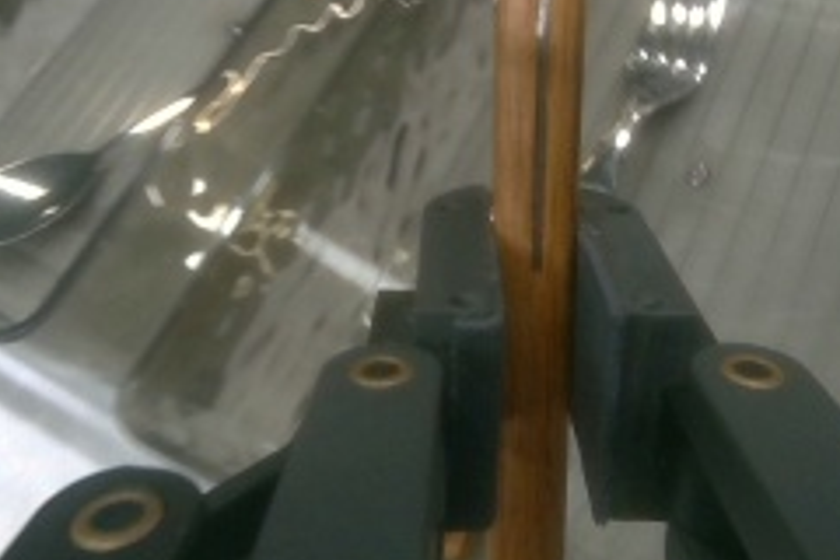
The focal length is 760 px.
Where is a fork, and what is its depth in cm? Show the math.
Location: (666, 64)
Edges: (628, 53), (698, 86)
Span in the image = √((698 − 628)² + (86 − 53)²) = 77 px
Actual span ≈ 2.5 cm
Distance from the camera = focal length × actual span / span in the image = 760 × 2.5 / 77 = 24.7 cm
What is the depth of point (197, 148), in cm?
18.4
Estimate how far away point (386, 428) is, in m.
0.060
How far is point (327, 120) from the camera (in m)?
0.178
